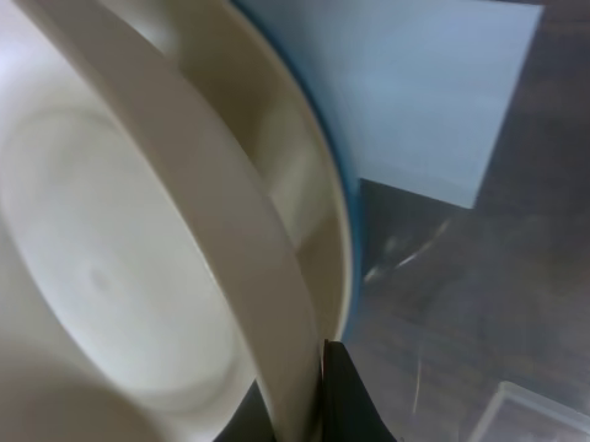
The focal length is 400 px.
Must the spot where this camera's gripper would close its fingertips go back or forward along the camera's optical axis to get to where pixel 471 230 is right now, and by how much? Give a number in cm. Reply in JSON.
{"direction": "forward", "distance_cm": 6.9}

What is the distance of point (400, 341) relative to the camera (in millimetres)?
200

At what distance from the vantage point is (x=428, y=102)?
0.154 meters

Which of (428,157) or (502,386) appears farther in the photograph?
(502,386)

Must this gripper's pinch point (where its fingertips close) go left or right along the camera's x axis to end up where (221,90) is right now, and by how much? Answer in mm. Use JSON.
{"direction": "left", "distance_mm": 35}

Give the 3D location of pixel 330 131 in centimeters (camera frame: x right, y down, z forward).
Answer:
(1.6, -4.0, 17.7)

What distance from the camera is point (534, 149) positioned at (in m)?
0.143

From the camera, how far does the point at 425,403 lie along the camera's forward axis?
205mm

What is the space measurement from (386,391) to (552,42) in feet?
0.580

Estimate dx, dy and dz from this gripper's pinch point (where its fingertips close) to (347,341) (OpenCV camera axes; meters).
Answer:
(0.028, 0.031, 0.120)

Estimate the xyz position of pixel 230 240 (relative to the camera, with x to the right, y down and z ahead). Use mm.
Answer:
(-11, 3, 71)

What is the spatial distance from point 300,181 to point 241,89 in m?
0.051

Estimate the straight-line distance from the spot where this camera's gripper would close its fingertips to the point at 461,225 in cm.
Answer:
10.3

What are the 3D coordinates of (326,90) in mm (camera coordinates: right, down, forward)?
(14, -56, 171)

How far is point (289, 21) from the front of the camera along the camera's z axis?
0.551ft

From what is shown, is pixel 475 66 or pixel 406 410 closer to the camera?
pixel 475 66

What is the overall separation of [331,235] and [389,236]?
0.089 ft

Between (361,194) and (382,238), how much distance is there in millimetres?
23

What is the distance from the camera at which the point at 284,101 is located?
181 mm

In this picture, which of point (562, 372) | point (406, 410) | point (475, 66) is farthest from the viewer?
point (406, 410)

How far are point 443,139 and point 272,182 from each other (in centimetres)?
7.9

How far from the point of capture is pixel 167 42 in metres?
0.188

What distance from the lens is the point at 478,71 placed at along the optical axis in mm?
142

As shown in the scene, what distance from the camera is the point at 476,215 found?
0.528ft

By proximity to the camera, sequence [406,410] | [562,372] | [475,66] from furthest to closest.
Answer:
[406,410] > [562,372] > [475,66]
